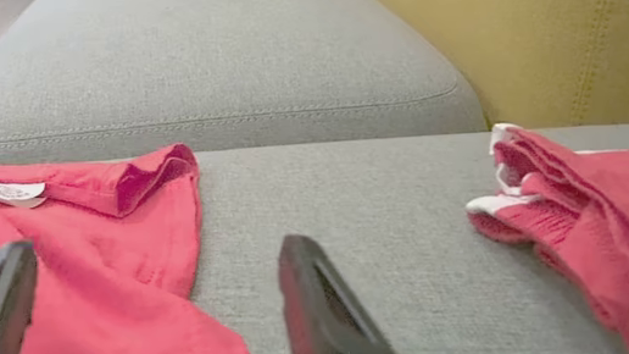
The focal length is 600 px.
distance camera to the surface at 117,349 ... 17.7 cm
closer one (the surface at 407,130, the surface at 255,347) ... the surface at 255,347
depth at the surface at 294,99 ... 55.4 cm
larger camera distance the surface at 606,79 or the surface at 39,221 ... the surface at 606,79
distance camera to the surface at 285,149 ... 39.8 cm
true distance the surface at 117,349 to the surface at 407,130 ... 42.6 cm
